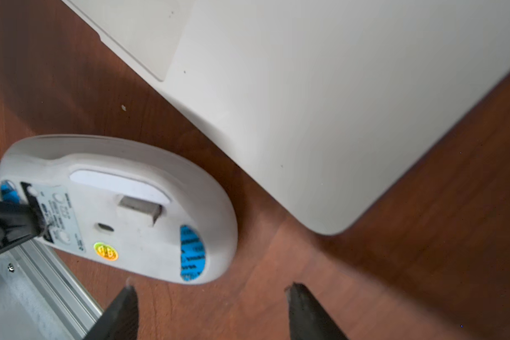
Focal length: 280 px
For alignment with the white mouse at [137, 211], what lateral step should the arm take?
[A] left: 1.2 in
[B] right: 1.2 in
[A] left: 1.2 in
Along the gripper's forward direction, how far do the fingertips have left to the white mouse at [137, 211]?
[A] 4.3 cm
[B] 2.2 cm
[B] 2.2 cm
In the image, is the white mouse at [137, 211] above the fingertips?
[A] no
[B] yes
[B] yes
